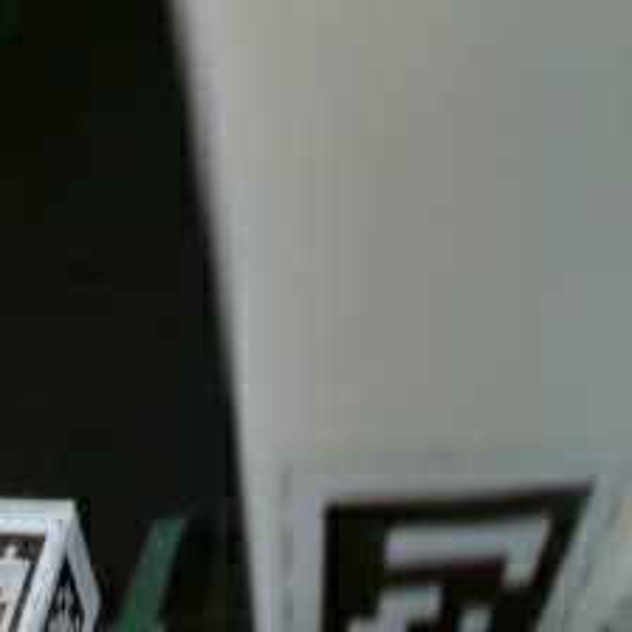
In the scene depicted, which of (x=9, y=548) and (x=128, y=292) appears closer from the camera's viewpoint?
(x=9, y=548)

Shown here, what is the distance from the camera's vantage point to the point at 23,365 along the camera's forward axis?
0.203 meters

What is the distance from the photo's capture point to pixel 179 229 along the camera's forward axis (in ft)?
0.836

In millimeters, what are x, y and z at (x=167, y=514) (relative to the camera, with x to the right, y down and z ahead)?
(-58, 43, 169)

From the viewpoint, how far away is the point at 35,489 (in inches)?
6.80

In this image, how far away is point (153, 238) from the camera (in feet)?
0.819

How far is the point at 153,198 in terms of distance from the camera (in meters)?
0.268

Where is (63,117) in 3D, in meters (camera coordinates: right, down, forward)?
(-0.179, -0.076, 0.311)

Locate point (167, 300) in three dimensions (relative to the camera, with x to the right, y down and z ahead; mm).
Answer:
(-77, -3, 226)

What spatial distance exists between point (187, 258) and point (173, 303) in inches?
0.90

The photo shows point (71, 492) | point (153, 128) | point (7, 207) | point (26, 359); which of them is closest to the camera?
point (71, 492)

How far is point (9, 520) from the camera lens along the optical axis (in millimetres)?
131

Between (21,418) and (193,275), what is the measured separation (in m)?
0.084

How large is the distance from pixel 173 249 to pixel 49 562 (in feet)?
0.438

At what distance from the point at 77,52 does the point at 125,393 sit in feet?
0.794

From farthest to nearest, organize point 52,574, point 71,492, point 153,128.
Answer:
1. point 153,128
2. point 71,492
3. point 52,574

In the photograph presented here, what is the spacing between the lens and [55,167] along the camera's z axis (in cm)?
28.1

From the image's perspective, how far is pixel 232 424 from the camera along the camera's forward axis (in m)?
0.190

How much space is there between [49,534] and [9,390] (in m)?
0.089

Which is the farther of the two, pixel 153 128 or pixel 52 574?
pixel 153 128

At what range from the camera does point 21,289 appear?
22.7 cm

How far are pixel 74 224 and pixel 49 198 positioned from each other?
1.03 inches

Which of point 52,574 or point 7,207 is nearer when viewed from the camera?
point 52,574
